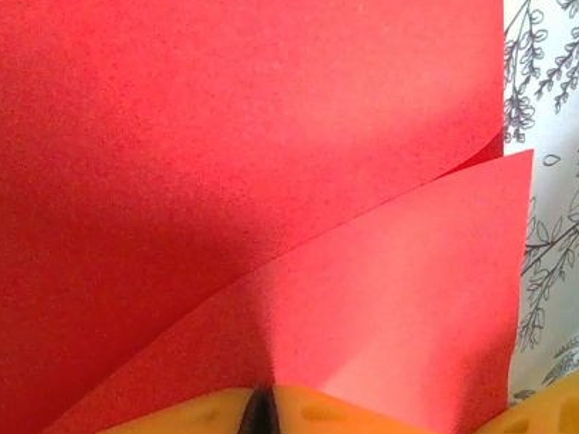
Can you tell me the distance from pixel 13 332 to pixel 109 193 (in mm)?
21

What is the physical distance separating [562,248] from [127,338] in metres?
0.104

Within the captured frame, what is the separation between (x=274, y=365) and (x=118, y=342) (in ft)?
0.091

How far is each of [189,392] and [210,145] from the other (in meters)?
0.037

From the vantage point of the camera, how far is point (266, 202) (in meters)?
0.079

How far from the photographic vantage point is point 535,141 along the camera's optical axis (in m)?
0.112

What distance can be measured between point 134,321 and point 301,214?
0.029 meters

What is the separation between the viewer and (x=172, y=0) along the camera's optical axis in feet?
0.205

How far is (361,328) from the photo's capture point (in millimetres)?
99

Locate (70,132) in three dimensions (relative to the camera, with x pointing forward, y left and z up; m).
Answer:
(0.061, 0.025, 0.010)

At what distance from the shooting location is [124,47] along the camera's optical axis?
6.1 cm

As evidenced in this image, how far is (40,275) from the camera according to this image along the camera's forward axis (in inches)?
2.54

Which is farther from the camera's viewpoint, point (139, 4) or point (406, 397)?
point (406, 397)

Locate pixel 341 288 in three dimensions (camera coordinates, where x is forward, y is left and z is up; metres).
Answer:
(0.093, -0.008, -0.012)

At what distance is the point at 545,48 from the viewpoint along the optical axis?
0.104 m

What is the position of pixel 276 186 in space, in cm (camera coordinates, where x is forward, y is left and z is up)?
(7.9, 0.2, 0.4)

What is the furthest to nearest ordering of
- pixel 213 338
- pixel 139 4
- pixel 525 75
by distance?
pixel 525 75 → pixel 213 338 → pixel 139 4

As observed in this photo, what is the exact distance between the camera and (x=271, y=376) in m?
0.091

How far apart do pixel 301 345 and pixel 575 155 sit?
0.074m

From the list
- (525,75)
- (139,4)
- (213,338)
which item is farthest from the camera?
(525,75)

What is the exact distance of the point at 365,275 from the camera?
0.095 meters

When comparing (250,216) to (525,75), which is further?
(525,75)
